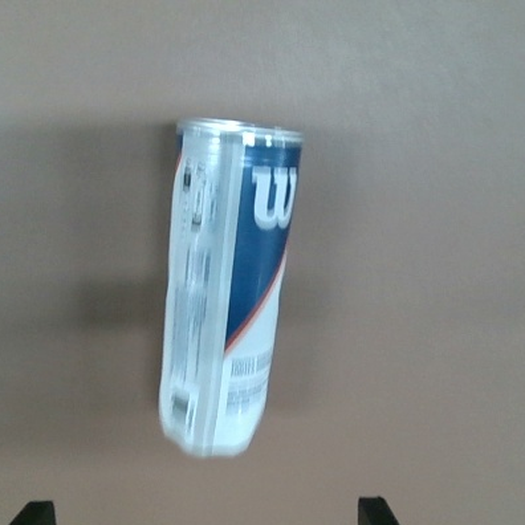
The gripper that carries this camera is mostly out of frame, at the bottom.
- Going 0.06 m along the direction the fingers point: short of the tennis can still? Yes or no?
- Yes
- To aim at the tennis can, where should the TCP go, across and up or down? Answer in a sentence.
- Centering the claw on the tennis can means moving it 0.004 m to the right and 0.061 m up.
